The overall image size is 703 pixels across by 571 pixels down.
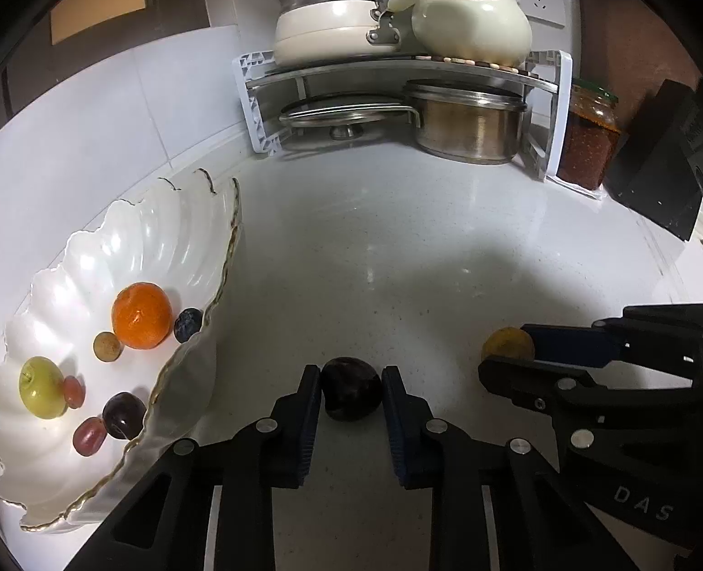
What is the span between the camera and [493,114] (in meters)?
0.244

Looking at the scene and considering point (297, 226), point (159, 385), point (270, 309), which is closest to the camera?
point (159, 385)

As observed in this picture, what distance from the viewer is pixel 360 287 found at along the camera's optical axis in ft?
0.572

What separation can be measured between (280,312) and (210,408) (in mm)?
71

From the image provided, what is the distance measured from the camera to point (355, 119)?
302 millimetres

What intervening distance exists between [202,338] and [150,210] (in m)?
0.196

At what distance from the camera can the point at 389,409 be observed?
0.091 metres

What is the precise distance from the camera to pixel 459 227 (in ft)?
0.686

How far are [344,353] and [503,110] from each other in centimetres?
31.0

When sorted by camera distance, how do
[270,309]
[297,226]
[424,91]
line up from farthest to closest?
[424,91] > [297,226] > [270,309]

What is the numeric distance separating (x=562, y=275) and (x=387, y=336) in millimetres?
142

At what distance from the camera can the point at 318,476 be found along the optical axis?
3.93 inches

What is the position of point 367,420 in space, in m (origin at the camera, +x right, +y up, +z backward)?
(0.007, -0.061, -0.117)

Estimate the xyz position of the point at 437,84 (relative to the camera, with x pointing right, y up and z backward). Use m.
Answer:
(0.101, 0.242, -0.259)

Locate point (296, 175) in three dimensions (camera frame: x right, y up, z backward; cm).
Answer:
(-6.5, 13.3, -31.3)

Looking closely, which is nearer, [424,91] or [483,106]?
[483,106]

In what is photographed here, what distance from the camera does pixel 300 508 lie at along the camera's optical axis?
89mm

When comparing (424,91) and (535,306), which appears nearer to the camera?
(535,306)

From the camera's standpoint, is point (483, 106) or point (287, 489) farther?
point (483, 106)

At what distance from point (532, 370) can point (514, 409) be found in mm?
36

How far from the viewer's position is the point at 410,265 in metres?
0.183

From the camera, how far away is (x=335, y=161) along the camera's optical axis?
0.332 m

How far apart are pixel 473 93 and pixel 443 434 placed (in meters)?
0.314
